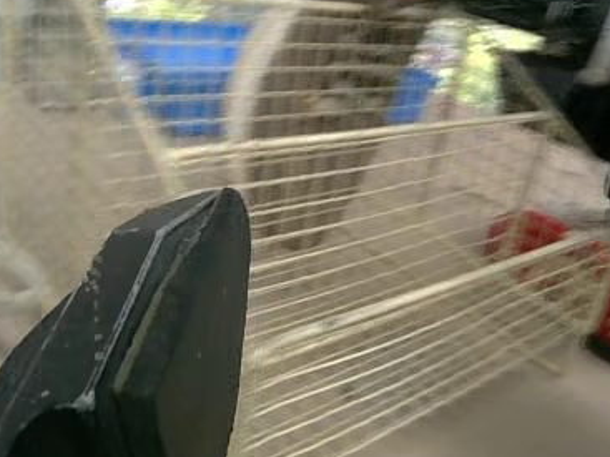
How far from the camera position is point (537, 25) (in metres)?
0.31

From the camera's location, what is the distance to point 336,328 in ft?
0.83

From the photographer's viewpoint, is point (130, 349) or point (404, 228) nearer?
point (130, 349)

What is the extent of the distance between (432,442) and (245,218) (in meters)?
0.24

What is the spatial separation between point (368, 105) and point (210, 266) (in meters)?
0.30

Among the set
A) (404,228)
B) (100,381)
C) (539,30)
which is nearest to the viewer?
(100,381)

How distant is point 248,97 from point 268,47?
27 mm

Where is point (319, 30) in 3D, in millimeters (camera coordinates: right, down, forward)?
(8, -101, 329)

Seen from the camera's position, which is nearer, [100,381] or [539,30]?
[100,381]

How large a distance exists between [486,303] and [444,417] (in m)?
0.08

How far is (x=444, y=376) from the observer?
34.9 cm

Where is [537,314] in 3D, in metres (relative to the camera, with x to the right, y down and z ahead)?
(0.141, 0.052, 0.393)

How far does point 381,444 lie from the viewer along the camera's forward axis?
0.993 feet

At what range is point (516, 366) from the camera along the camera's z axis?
368 mm

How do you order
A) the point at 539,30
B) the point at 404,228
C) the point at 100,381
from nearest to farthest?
1. the point at 100,381
2. the point at 539,30
3. the point at 404,228

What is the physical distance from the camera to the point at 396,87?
369mm

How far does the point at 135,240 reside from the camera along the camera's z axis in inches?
2.99

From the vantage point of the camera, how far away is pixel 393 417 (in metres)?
0.32

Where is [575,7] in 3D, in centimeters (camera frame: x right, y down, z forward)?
(13.4, -10.9, 30.5)

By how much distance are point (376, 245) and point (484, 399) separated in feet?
0.53

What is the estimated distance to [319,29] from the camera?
0.33 m

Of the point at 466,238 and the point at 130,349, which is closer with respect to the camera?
the point at 130,349

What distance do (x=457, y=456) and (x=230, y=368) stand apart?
0.25 meters
